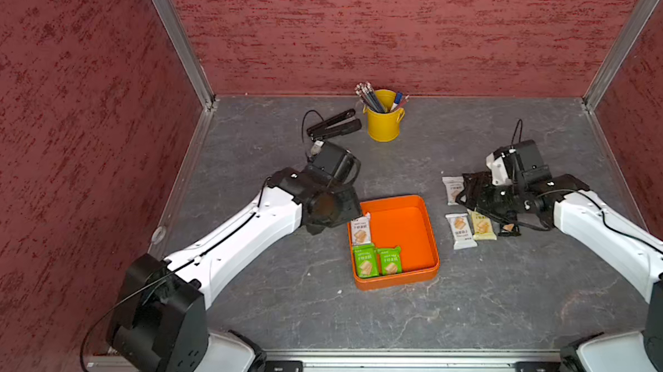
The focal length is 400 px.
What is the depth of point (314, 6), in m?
1.025
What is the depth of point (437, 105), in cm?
122.8
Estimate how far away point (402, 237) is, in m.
0.943
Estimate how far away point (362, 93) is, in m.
1.016
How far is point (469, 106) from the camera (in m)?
1.225
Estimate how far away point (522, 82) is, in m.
1.234
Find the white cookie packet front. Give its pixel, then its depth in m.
(460, 228), 0.946 m
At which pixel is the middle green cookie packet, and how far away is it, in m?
(391, 257), 0.898 m
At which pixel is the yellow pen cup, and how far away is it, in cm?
(382, 126), 109.3 cm
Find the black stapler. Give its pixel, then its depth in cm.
(346, 121), 114.9 cm
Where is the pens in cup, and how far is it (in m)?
(364, 90), 1.016 m
